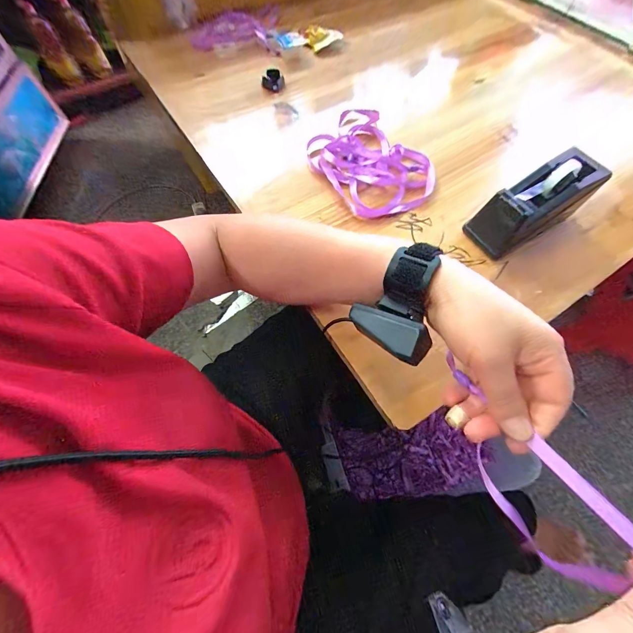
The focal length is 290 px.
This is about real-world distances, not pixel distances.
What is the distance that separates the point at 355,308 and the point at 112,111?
2.17 meters

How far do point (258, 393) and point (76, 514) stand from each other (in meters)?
0.57

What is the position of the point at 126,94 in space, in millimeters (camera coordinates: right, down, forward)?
(-1056, -1234, 1632)

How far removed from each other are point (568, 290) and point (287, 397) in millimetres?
585

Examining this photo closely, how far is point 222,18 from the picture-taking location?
60.3 cm

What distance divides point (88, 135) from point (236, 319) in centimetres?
163.3

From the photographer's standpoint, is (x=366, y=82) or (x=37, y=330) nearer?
(x=37, y=330)

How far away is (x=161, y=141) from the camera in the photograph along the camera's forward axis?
1581mm

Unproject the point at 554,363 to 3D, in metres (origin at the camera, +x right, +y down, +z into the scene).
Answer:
(0.155, 0.031, 0.191)

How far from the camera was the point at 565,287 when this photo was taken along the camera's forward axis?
352 mm

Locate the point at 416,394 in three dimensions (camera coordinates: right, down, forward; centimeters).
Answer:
(10.0, 7.7, 29.3)

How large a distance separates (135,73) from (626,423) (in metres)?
2.70

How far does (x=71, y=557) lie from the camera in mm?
147

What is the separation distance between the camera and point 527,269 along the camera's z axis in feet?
1.18

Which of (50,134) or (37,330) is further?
(50,134)

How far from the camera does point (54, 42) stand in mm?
1744

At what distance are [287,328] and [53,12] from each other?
2.60m

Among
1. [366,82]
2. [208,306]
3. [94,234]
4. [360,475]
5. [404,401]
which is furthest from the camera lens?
[208,306]

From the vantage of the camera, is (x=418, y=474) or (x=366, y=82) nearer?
(x=366, y=82)

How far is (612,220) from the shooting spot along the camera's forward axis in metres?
0.40

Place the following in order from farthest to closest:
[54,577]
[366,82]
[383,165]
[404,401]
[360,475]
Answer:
[360,475] > [366,82] > [383,165] > [404,401] > [54,577]

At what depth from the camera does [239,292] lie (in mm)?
1139

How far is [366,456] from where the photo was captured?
77.8 centimetres
